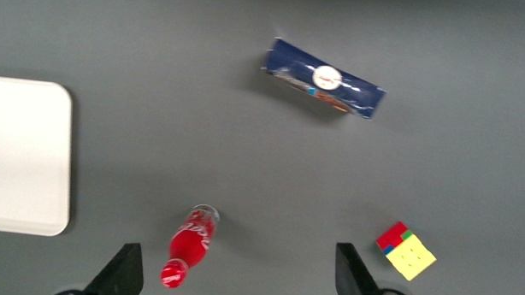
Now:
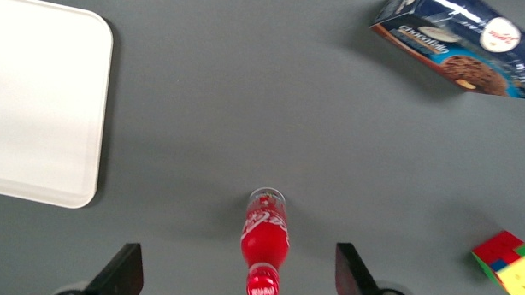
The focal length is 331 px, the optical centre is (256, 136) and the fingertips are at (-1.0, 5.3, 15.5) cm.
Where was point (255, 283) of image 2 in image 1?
[166, 273]
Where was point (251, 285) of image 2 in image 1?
[163, 274]
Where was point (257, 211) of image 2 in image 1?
[186, 223]
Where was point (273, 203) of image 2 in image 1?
[201, 215]
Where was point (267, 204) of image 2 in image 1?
[195, 217]
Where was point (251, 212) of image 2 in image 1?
[183, 224]
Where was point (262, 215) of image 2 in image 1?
[187, 225]
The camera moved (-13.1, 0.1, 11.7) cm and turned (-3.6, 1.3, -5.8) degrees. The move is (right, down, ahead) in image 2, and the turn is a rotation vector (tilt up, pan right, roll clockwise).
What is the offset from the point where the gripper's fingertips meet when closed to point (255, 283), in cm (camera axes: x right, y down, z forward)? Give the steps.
Match in image 1: (166, 273)
Lens distortion: small
Without the rotation = (166, 273) rotated by (3.6, -1.3, 5.8) degrees = (148, 240)
Disparity in x = 148 − 255 = -107 px
Pixels from centre = 148 − 256 = -108 px
Depth = (focal length × move right − pixels from centre × move ahead) / disparity = (331 × (-13.1) − (-108) × 11.7) / (-107) = (-4336.1 − (-1263.6)) / (-107) = -3072.5 / (-107) = 28.7 cm
Right of the camera = (x − centre x) × depth / focal length = (255 − 256) × 28.7 / 331 = -0.1 cm
Down from the camera = (y − centre y) × depth / focal length = (283 − 136) × 28.7 / 331 = 12.7 cm
From the fingertips = (right, down, depth) − fingertips = (-0.1, 12.7, 28.7) − (-1.0, 5.3, 15.5) = (0.9, 7.4, 13.2) cm
Would closing now pinch that exact spot? no
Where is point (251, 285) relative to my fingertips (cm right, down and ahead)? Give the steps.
Match in image 1: (163, 274)
Lens distortion: small
Without the rotation = (163, 274) rotated by (3.6, -1.3, 5.8) degrees = (145, 241)
Disparity in x = 145 − 251 = -106 px
Pixels from centre = 145 − 256 = -111 px
Depth = (focal length × move right − pixels from centre × move ahead) / disparity = (331 × (-13.1) − (-111) × 11.7) / (-106) = (-4336.1 − (-1298.7)) / (-106) = -3037.4 / (-106) = 28.7 cm
Right of the camera = (x − centre x) × depth / focal length = (251 − 256) × 28.7 / 331 = -0.4 cm
Down from the camera = (y − centre y) × depth / focal length = (285 − 136) × 28.7 / 331 = 12.9 cm
From the fingertips = (right, down, depth) − fingertips = (-0.4, 12.9, 28.7) − (-1.0, 5.3, 15.5) = (0.6, 7.6, 13.2) cm
Would closing now pinch that exact spot? no
